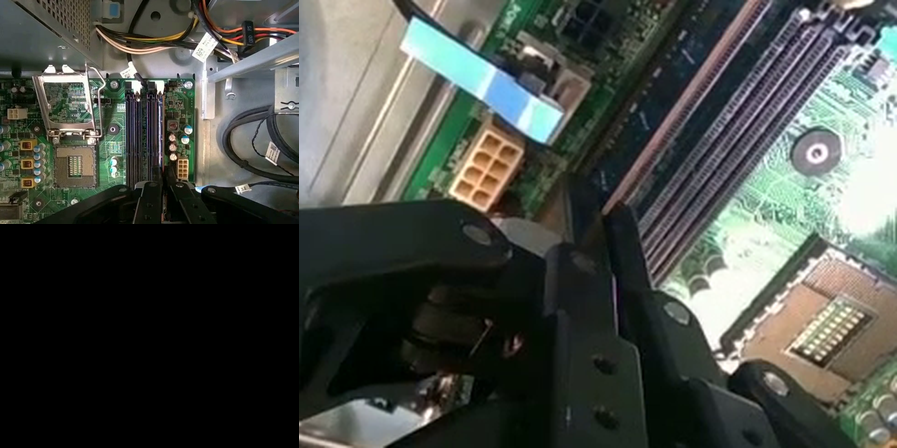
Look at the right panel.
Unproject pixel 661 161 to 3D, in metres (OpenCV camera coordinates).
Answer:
(0.014, -0.015, 0.169)

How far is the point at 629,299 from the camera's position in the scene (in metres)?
0.124

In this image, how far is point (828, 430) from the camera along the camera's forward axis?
112 mm

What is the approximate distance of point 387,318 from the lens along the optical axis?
0.100 m

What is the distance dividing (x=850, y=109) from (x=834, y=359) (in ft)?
0.241

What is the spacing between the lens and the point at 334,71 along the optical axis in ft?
0.572

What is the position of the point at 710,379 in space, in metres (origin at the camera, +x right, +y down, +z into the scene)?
(0.017, 0.024, 0.109)

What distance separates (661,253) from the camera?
0.593ft

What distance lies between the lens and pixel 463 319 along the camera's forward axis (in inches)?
4.26

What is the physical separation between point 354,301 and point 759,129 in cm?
10.7

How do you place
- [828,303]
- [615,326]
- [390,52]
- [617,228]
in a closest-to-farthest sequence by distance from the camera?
[615,326] < [617,228] < [390,52] < [828,303]

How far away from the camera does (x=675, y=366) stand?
107 mm

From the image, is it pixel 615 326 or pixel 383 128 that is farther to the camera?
pixel 383 128

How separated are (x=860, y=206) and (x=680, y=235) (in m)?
0.046

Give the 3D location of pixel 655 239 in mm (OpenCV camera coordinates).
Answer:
(14, 4, 179)

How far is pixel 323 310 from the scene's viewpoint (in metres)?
0.086

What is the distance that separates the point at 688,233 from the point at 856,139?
0.149ft

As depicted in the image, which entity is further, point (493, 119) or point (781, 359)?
point (781, 359)

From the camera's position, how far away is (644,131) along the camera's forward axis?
15.0 centimetres

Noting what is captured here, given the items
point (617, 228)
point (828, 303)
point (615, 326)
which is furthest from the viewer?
point (828, 303)

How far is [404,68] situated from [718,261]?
9.3 centimetres

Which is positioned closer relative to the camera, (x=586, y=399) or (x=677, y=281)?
(x=586, y=399)

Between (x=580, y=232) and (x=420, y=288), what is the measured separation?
0.045m
